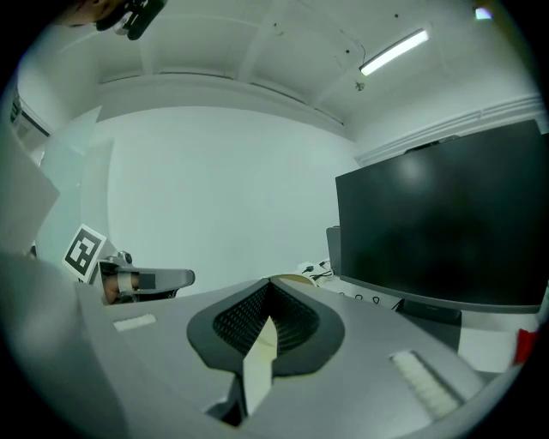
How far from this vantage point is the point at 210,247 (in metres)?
1.079

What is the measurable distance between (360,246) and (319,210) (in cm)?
148.8

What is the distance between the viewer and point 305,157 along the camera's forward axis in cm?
172.7

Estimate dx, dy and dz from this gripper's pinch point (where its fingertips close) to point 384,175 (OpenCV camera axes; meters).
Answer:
(0.260, -0.148, 0.130)

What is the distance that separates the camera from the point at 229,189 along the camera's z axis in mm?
1209

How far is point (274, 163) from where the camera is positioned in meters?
1.479

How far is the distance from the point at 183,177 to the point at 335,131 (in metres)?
3.160

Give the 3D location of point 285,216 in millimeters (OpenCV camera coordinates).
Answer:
(127, -2, 1465)

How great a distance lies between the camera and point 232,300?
0.227 feet

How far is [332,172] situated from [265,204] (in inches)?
53.00

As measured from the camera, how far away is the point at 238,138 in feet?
4.285

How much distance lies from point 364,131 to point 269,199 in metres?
2.859

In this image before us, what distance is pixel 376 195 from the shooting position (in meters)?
0.261

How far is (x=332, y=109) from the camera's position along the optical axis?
242.2 centimetres

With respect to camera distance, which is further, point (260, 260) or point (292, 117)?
point (292, 117)

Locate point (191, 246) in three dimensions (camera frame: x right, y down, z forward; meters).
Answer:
(-0.719, 0.261, 1.007)

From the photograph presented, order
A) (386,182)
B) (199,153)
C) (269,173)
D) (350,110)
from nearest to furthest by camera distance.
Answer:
(386,182) < (199,153) < (269,173) < (350,110)

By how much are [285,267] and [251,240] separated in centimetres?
50.1

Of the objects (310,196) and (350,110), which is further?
(350,110)

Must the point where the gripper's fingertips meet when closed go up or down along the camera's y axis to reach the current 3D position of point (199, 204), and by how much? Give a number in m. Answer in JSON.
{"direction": "up", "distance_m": 0.163}

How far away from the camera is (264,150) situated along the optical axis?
1435 mm

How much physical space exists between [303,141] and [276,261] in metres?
1.709

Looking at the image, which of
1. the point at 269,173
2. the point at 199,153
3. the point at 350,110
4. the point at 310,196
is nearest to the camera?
the point at 199,153

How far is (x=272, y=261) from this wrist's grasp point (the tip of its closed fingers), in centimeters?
130.2

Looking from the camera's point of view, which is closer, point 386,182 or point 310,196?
point 386,182

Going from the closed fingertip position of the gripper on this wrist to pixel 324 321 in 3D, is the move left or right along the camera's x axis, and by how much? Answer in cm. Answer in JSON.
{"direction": "right", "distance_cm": 3.1}

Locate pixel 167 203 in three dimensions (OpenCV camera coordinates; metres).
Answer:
(-0.928, -0.114, 0.944)
